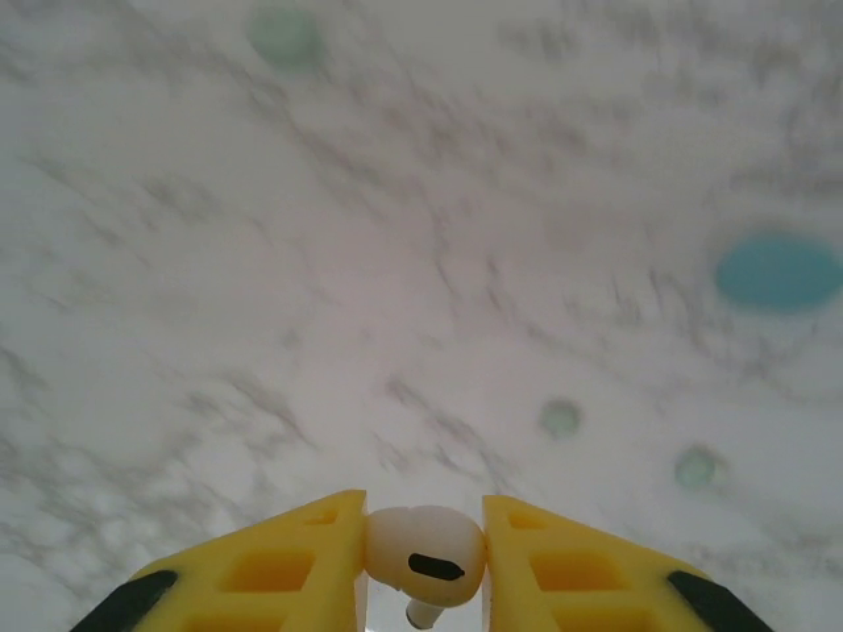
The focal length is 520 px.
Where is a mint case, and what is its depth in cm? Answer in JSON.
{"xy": [285, 37], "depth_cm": 42.6}
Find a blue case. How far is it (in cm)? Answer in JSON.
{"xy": [777, 269], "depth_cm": 28.4}
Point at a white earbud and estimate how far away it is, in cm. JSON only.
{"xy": [423, 553], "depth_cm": 7.4}
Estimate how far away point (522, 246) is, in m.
0.345
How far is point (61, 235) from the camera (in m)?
0.440
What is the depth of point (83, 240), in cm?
43.3
